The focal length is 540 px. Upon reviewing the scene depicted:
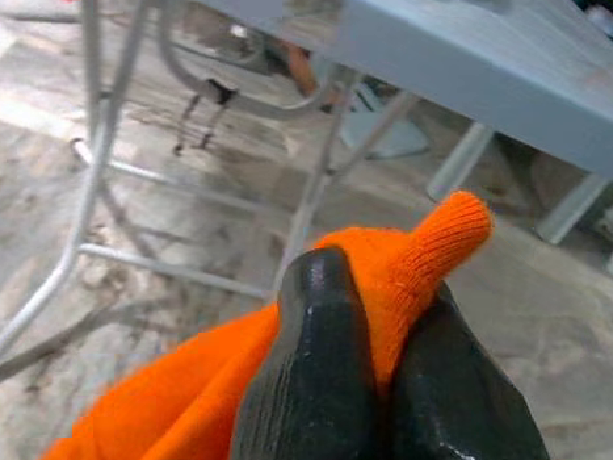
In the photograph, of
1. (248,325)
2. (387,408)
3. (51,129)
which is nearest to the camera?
(387,408)

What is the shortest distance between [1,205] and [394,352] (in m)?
1.108

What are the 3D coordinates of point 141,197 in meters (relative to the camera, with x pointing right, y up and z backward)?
(-0.350, 0.067, -1.144)

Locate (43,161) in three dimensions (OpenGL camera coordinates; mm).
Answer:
(-542, 142, -1123)

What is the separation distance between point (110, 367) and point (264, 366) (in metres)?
0.882

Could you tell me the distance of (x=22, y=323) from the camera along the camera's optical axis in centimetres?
79.6

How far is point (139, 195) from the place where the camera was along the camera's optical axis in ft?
3.758

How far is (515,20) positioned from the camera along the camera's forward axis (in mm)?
437

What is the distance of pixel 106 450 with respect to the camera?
0.112 meters

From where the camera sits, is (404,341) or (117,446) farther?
(117,446)

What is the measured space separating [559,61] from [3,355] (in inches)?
31.86

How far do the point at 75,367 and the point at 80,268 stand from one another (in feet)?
0.646

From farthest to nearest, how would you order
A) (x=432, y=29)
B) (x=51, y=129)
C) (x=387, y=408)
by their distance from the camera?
1. (x=51, y=129)
2. (x=432, y=29)
3. (x=387, y=408)

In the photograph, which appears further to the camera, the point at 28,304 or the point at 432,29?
the point at 28,304

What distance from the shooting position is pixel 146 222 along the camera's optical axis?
109.7cm

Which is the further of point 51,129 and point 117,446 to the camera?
point 51,129

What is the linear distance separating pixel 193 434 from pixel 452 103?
1.028ft

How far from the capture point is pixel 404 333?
0.220 feet

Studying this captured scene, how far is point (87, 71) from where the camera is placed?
28.85 inches

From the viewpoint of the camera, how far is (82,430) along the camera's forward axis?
0.121 meters

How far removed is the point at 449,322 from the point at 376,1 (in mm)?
294

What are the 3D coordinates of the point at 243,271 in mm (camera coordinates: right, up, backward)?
(-130, -85, -1098)

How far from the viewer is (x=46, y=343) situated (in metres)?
0.857
